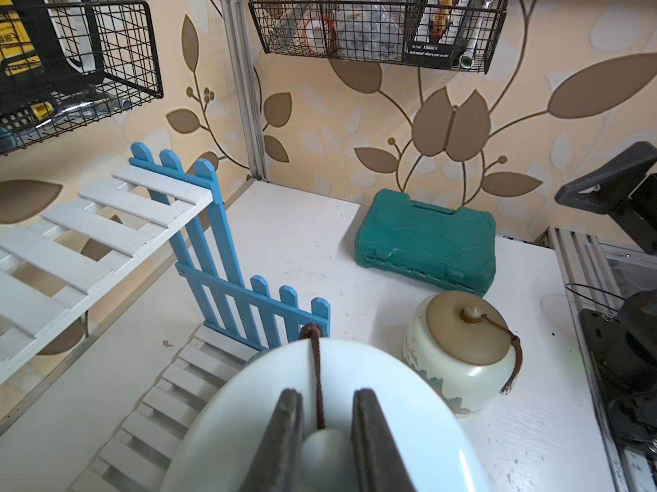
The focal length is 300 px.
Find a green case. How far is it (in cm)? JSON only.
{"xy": [432, 243], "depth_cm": 54.1}
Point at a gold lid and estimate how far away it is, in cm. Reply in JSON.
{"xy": [465, 335], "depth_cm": 35.1}
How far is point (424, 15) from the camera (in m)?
0.439
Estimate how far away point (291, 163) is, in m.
0.820
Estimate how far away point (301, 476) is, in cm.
6.2
